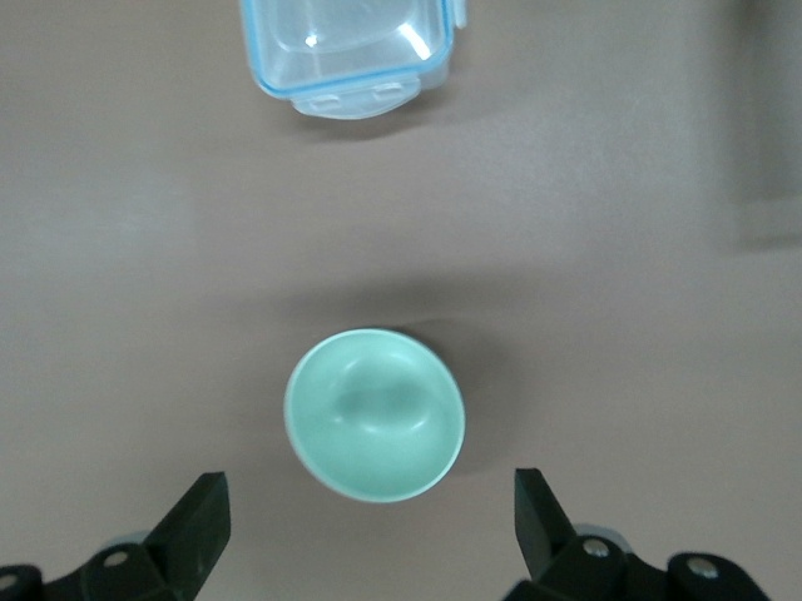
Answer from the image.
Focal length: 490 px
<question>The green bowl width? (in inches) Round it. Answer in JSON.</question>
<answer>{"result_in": 5}</answer>
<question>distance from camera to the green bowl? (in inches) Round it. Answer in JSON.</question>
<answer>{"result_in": 16}</answer>
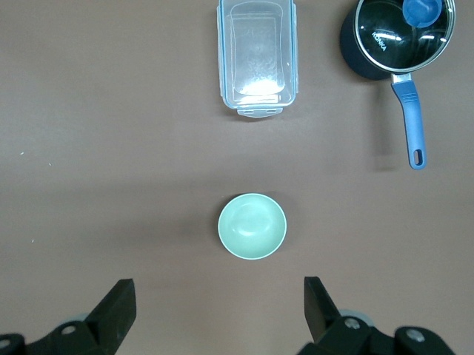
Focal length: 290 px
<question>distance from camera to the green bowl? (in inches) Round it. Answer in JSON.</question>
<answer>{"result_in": 24}</answer>
